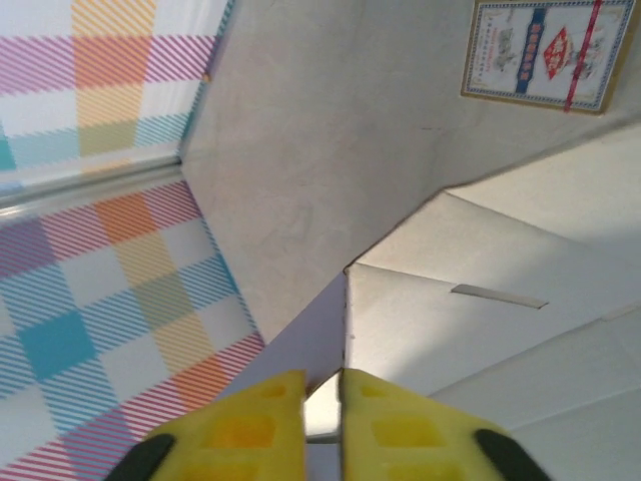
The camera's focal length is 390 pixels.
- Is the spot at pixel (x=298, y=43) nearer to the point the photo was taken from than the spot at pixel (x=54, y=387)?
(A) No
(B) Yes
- B
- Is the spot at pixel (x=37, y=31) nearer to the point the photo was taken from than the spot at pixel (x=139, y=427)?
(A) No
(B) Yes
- B
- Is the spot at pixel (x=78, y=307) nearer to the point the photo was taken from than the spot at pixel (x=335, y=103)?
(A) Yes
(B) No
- B
